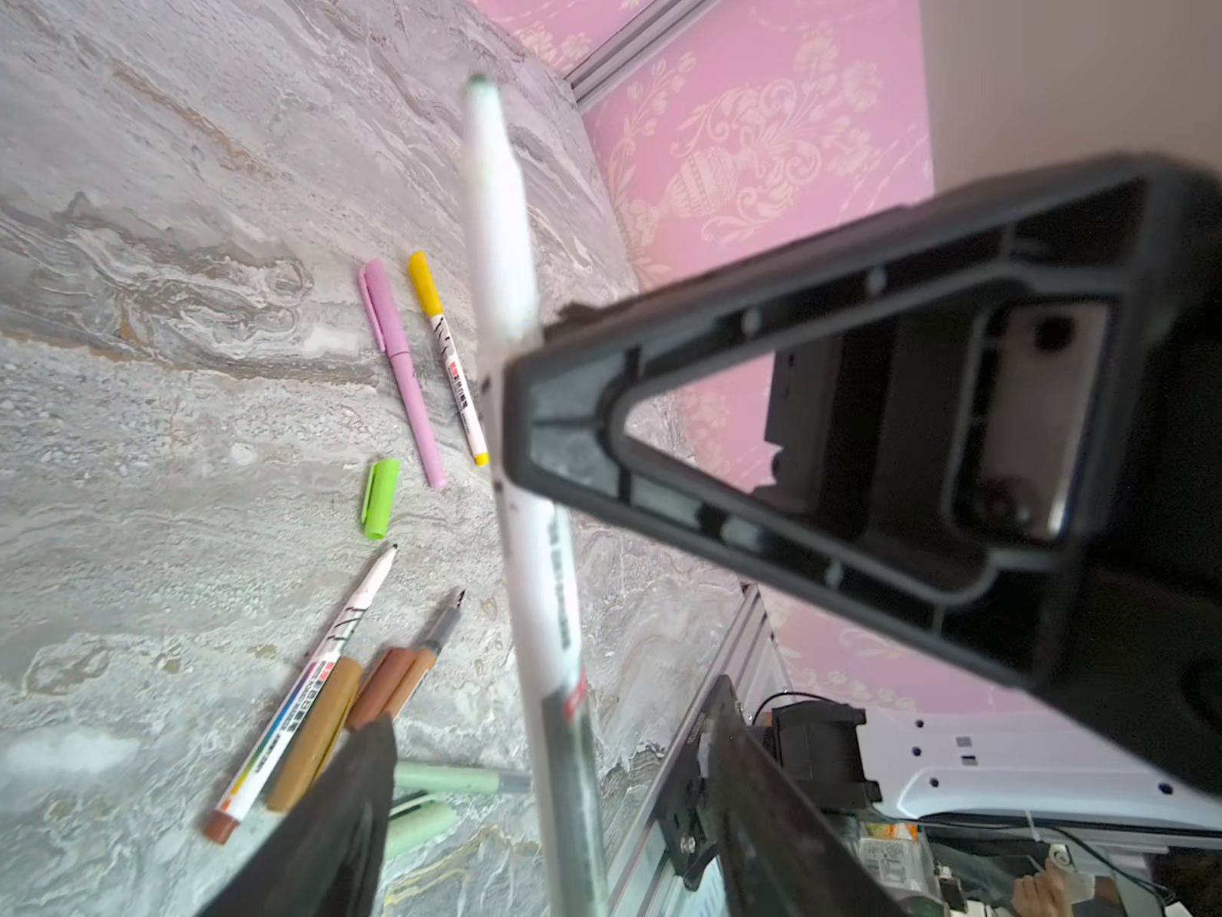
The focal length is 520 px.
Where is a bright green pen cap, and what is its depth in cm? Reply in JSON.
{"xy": [381, 498], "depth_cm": 27.8}
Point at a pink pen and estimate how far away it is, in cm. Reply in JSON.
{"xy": [401, 373], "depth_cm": 31.5}
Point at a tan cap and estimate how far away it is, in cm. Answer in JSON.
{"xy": [317, 734], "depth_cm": 21.9}
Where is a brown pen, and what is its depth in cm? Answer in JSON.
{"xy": [395, 670], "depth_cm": 25.6}
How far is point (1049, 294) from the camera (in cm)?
6.3
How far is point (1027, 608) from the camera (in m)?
0.070
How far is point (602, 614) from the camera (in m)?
0.425
